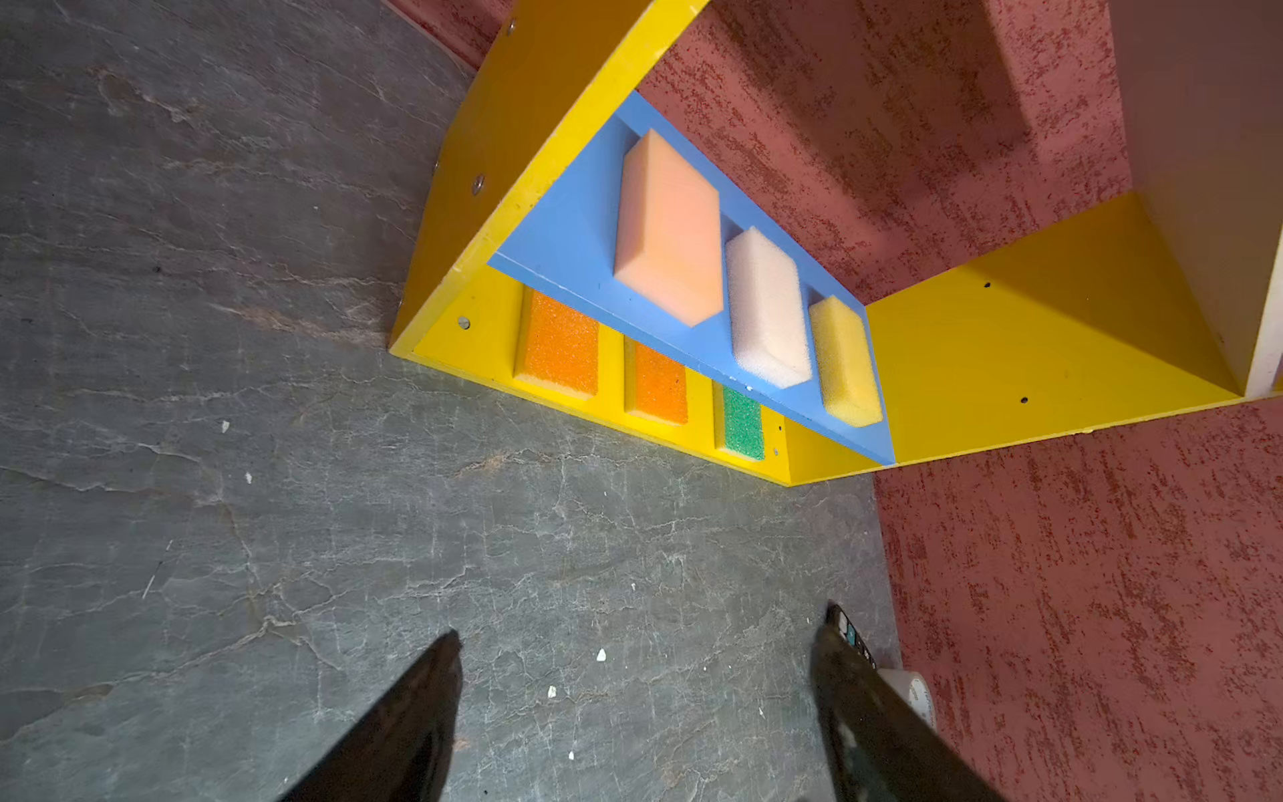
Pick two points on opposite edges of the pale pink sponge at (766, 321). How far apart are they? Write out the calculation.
Actual size ≈ 12.2 cm
Opposite edges: (753, 228), (776, 386)
Apparent size = √((776 − 753)² + (386 − 228)²) = 160 px
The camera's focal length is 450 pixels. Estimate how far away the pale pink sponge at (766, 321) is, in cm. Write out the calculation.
Distance = focal length × actual size / apparent size = 450 × 12.2 / 160 = 34.3 cm
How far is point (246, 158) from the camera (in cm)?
29.0
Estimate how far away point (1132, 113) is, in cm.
34.1
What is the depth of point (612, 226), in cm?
29.0
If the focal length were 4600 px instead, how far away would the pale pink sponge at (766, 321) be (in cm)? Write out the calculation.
Distance = focal length × actual size / apparent size = 4600 × 12.2 / 160 = 350.8 cm
